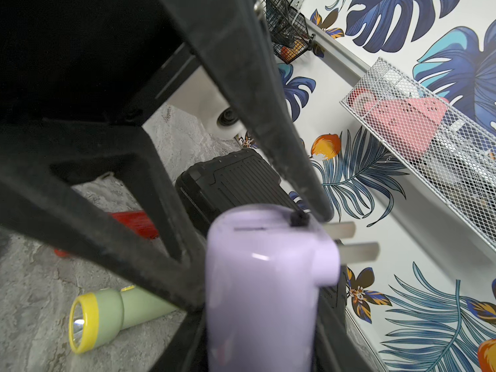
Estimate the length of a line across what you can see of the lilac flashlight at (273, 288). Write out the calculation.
Real size ≈ 3.5 cm
Endpoints: (205, 288), (319, 288)
Apparent size = 319 - 205 = 114 px
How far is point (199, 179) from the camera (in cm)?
38.5
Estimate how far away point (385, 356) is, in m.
0.52
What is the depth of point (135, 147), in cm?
10.2
